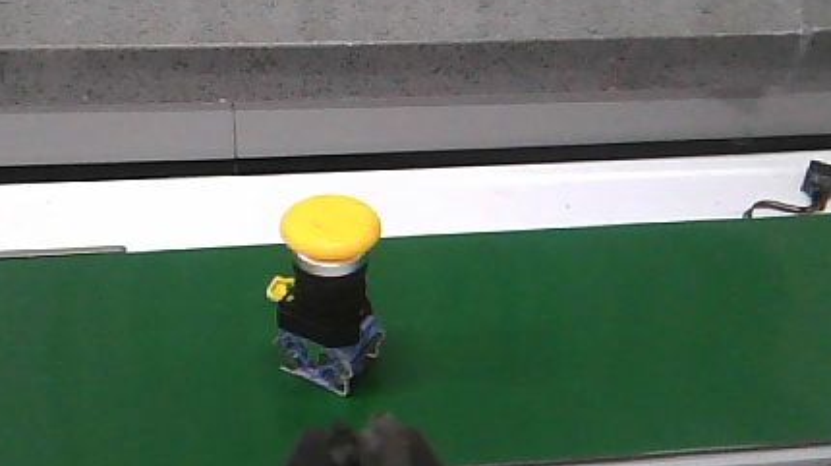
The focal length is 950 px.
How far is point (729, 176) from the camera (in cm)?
65.1
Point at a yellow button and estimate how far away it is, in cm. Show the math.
Position in the image: (331, 229)
Endpoints: (281, 229), (379, 229)
Size in pixels = 379 - 281 = 98 px
Actual size ≈ 3.6 cm
Depth = focal length * actual size / size in pixels = 950 * 3.6 / 98 = 34.9 cm
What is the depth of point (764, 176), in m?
0.652
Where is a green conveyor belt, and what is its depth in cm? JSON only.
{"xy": [105, 374], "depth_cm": 38.9}
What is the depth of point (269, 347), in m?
0.403
